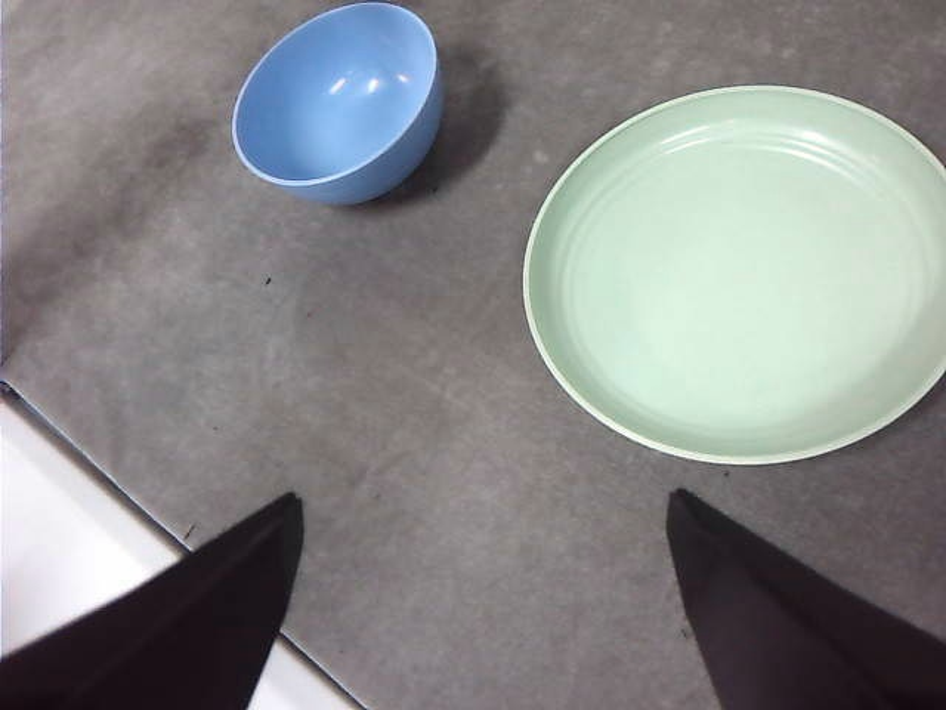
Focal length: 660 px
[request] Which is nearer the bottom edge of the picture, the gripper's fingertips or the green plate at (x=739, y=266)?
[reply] the gripper's fingertips
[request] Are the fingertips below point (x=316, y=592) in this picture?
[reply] no
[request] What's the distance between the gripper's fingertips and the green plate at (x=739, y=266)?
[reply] about 25.7 centimeters
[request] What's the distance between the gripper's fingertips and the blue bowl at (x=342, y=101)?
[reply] about 39.9 centimeters
